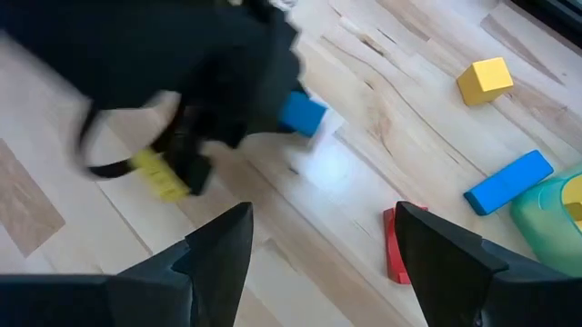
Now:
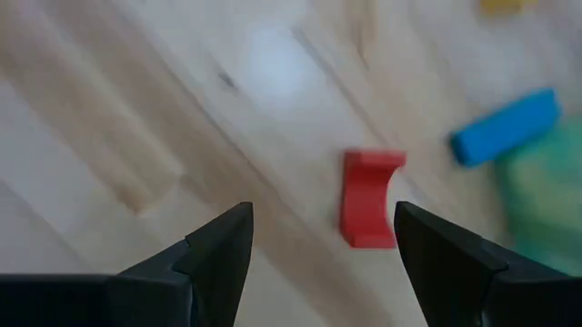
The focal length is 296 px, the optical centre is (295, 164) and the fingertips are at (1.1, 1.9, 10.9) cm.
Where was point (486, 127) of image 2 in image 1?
[491, 183]
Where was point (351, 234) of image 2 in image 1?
[396, 274]
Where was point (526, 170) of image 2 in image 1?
[534, 212]
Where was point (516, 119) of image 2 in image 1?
[514, 174]
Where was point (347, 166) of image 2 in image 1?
[386, 221]
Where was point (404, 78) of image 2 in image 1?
[418, 156]
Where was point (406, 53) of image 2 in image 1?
[416, 138]
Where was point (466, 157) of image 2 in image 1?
[479, 208]
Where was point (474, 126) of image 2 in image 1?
[481, 183]
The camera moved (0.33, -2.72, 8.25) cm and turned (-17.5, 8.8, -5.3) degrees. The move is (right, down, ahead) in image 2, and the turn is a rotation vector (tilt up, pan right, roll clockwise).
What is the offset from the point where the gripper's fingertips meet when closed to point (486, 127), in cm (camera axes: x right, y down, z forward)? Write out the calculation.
Match in image 1: (491, 183)
Lens distortion: small
Without the rotation = (491, 183) rotated by (17.5, -8.8, 5.3) degrees = (436, 109)
Shift in x = 436 − 486 = -50 px
Pixels from centre = 436 − 295 = 141 px
Depth = (focal length × move right − pixels from centre × move ahead) ÷ shift = (296 × 0.33 − 141 × 8.25) ÷ (-50) = (97.68 − 1163.25) ÷ (-50) = -1065.57 ÷ (-50) = 21.3 cm
Right of the camera ≈ 14.0 cm
Down from the camera ≈ -2.7 cm
From the fingertips = (right, down, depth) − fingertips = (14.0, -2.7, 21.3) − (1.1, 1.9, 10.9) = (12.9, -4.6, 10.4) cm
If I closed now, would that point be between the fingertips? no
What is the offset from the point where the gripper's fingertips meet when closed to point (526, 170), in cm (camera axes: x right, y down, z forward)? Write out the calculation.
Match in image 1: (534, 212)
Lens distortion: small
Without the rotation = (534, 212) rotated by (17.5, -8.8, 5.3) degrees = (464, 138)
Shift in x = 464 − 526 = -62 px
Pixels from centre = 464 − 295 = 169 px
Depth = (focal length × move right − pixels from centre × move ahead) ÷ shift = (296 × 0.33 − 169 × 8.25) ÷ (-62) = (97.68 − 1394.25) ÷ (-62) = -1296.57 ÷ (-62) = 20.9 cm
Right of the camera ≈ 16.7 cm
Down from the camera ≈ 0.4 cm
From the fingertips = (right, down, depth) − fingertips = (16.7, 0.4, 20.9) − (1.1, 1.9, 10.9) = (15.6, -1.5, 10.0) cm
If I closed now, would that point be between the fingertips? no
